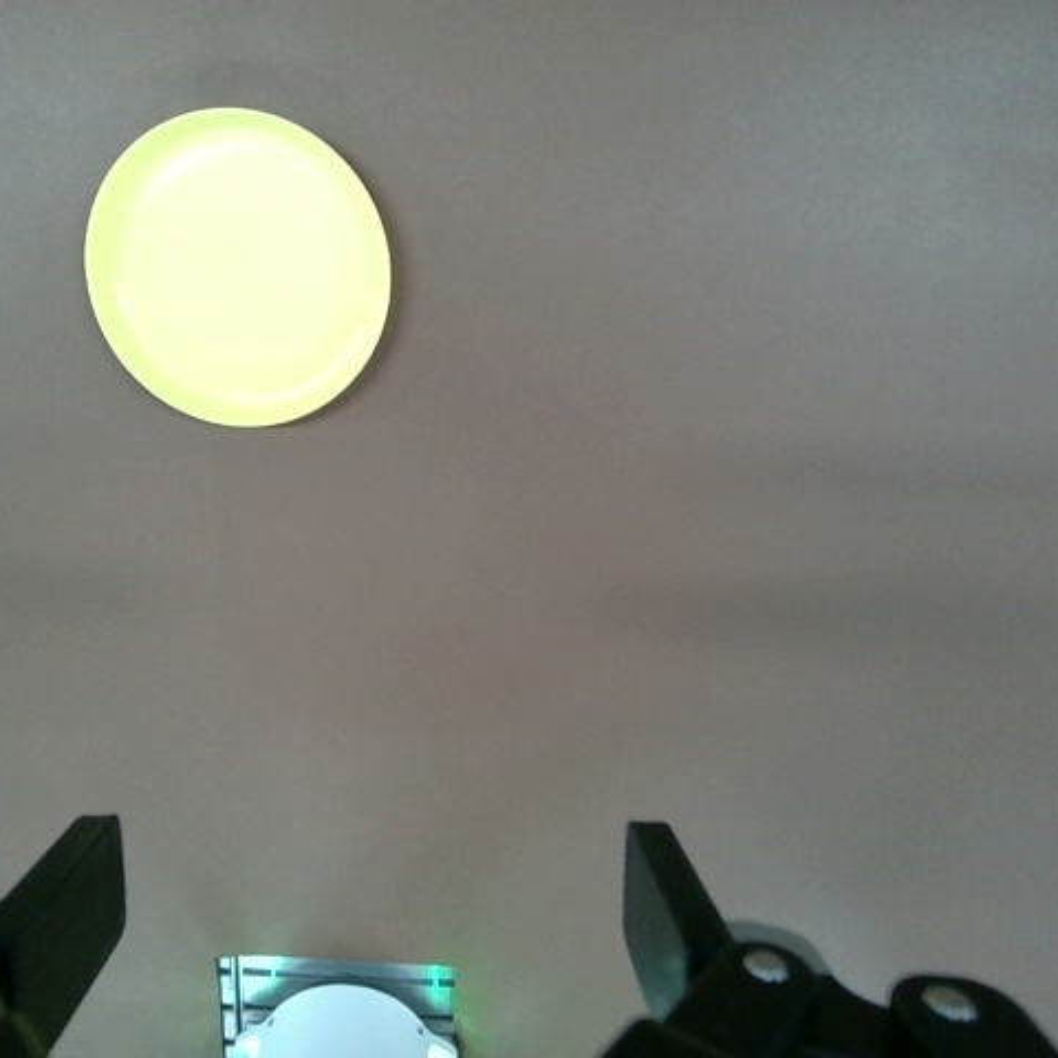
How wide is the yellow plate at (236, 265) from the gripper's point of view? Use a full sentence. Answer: The real width of the yellow plate at (236, 265) is roughly 0.187 m.
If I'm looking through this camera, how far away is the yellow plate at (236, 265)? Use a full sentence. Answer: Relative to the camera, the yellow plate at (236, 265) sits at a depth of 0.525 m.
